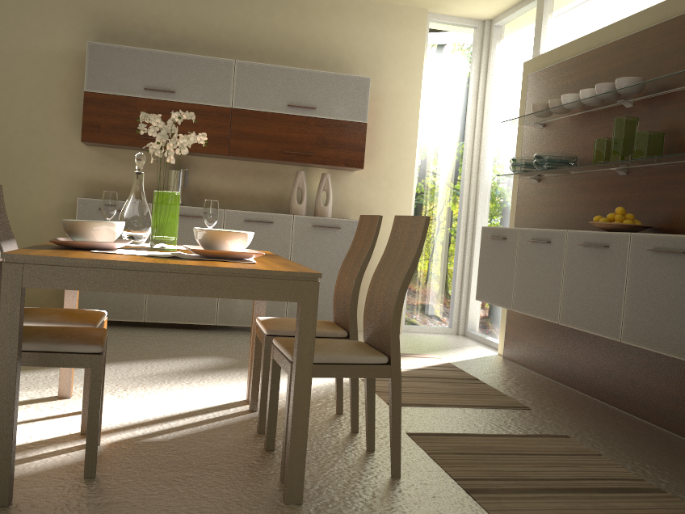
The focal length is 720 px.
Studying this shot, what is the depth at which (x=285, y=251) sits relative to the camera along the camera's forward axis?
19.9 ft

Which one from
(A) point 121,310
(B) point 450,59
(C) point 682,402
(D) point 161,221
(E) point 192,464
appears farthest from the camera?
(B) point 450,59

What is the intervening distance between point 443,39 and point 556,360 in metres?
3.33

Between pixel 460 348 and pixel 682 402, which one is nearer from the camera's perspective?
pixel 682 402

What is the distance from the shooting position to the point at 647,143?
386 cm

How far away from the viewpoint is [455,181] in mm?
6843

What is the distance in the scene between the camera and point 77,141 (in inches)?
234

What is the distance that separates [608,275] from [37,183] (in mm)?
4496

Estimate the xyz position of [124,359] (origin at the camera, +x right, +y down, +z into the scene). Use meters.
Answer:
(-1.39, 0.65, 4.56)

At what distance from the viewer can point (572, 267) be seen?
4.21 meters

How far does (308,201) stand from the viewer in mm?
6415

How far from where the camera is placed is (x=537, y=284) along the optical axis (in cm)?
460

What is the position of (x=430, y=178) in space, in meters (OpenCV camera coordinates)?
(0.84, -0.74, 6.78)

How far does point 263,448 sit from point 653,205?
259 centimetres

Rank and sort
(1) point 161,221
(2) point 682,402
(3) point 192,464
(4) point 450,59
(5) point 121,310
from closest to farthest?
(3) point 192,464 < (1) point 161,221 < (2) point 682,402 < (5) point 121,310 < (4) point 450,59

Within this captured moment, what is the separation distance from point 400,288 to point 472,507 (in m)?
0.82

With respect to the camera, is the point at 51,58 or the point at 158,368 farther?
the point at 51,58

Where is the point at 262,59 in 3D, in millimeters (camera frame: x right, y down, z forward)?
(-695, -1725, 6249)

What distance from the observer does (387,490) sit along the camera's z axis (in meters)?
2.63

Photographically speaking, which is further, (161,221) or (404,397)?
(404,397)

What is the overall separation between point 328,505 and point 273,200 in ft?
13.7

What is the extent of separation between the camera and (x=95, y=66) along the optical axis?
562 centimetres

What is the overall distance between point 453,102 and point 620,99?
2632mm
